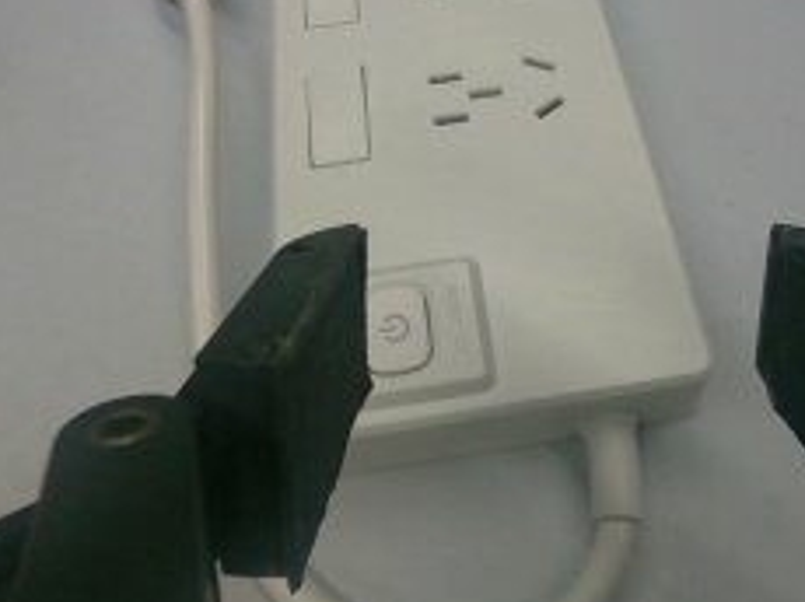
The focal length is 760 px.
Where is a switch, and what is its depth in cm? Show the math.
Pixel: (400, 348)
Edge pixels: (400, 285), (400, 372)
Size in pixels = 372 − 285 = 87 px
True size ≈ 1.8 cm
Distance from the camera = focal length × true size ÷ size in pixels = 760 × 1.8 ÷ 87 = 15.7 cm
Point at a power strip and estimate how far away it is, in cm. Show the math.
Pixel: (456, 134)
Edge pixels: (273, 180), (617, 72)
Size in pixels = √((617 − 273)² + (180 − 72)²) = 361 px
True size ≈ 8.4 cm
Distance from the camera = focal length × true size ÷ size in pixels = 760 × 8.4 ÷ 361 = 17.7 cm
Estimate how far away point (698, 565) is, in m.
0.151
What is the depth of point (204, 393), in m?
0.070
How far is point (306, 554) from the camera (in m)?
0.075
